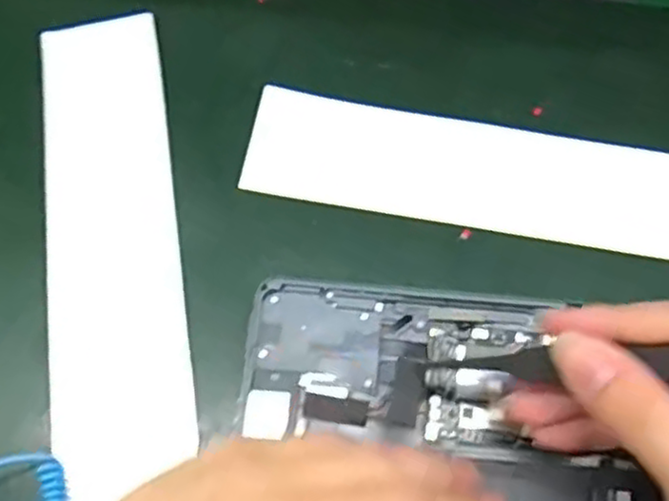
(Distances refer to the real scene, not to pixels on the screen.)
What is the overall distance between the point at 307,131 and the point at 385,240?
0.223ft

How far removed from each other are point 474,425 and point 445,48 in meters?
0.196

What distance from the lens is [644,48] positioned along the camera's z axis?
0.362 m

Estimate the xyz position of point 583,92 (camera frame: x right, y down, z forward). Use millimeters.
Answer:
(127, -80, 356)

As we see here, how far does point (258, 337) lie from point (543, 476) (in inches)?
4.75

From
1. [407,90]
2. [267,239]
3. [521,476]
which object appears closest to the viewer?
[521,476]

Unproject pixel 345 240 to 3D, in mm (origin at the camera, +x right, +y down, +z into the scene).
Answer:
(5, -4, 333)

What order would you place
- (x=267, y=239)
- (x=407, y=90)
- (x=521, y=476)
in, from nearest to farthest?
(x=521, y=476), (x=267, y=239), (x=407, y=90)

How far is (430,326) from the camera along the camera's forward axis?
288 mm

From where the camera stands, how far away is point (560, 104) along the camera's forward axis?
356mm

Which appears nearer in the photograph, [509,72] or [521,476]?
[521,476]

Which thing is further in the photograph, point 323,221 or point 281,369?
point 323,221

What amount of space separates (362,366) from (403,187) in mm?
99

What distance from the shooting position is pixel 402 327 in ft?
0.944

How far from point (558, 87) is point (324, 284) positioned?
16.6cm

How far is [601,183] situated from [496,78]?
7.6cm

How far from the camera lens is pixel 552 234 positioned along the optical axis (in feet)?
1.081

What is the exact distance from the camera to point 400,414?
25.3 centimetres

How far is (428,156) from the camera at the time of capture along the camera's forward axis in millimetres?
348

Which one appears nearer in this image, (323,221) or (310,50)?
(323,221)

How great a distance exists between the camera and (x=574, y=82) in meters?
0.358

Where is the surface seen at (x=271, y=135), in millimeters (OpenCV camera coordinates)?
(-30, -56, 350)

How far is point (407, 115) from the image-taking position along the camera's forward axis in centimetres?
35.9
